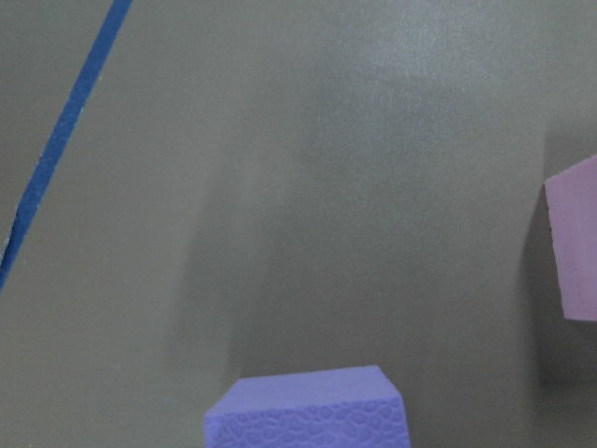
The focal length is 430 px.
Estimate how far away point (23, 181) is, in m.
0.210
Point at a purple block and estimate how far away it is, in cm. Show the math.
Pixel: (342, 408)
Edges: (213, 406), (403, 406)
Size in pixels = 403 − 213 = 190 px
Physical size ≈ 6.0 cm
Distance from the camera = focal length × physical size / size in pixels = 430 × 6.0 / 190 = 13.6 cm
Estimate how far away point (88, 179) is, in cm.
20.8
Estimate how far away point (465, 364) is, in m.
0.185
